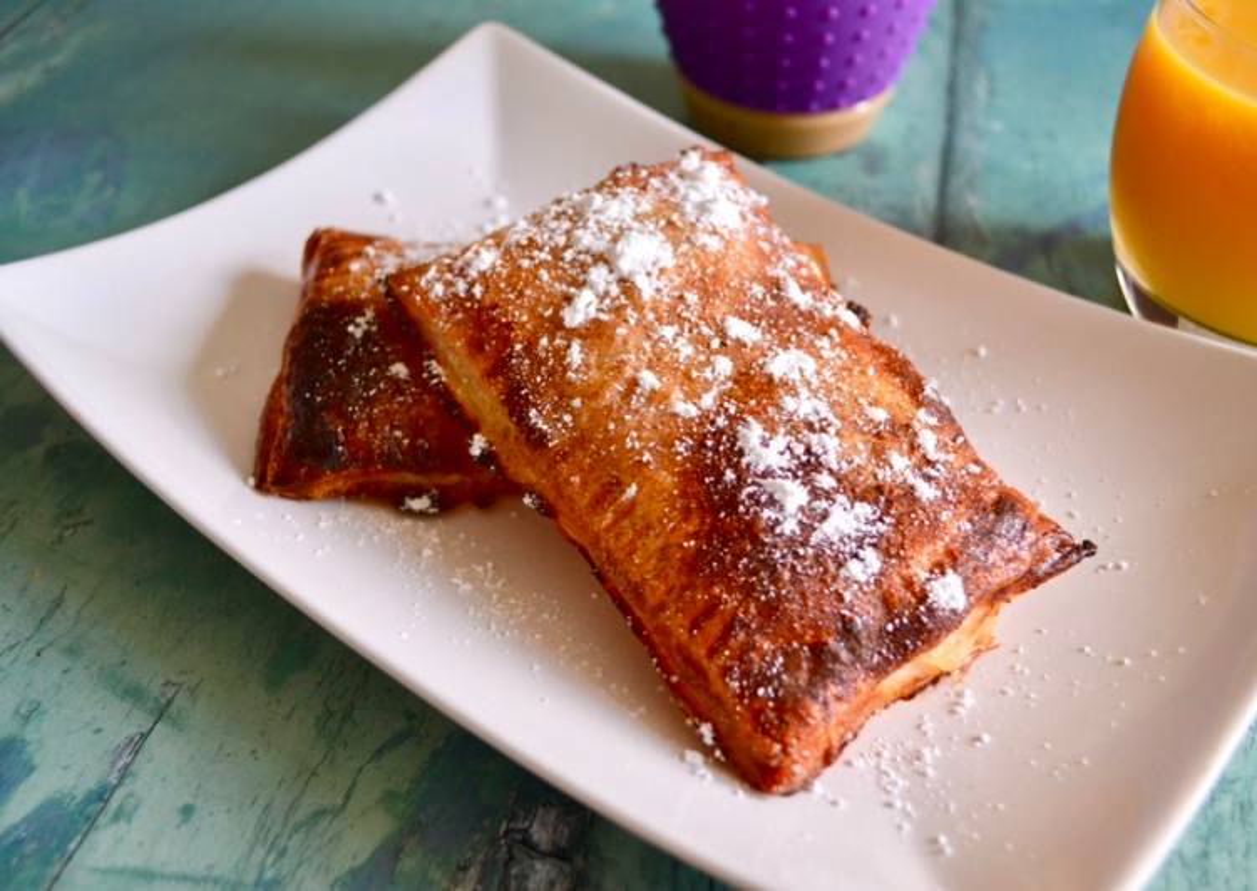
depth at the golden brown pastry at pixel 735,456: 33.8 centimeters
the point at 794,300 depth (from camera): 36.8 centimeters
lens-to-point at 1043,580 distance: 34.5 centimeters
